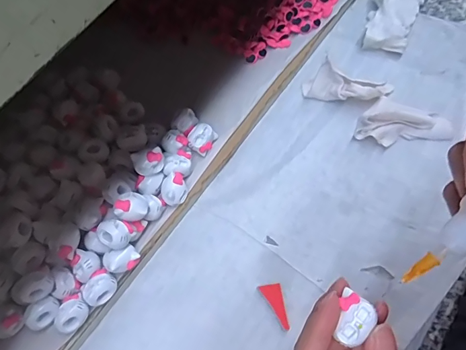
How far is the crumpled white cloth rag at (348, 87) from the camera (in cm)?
36.4
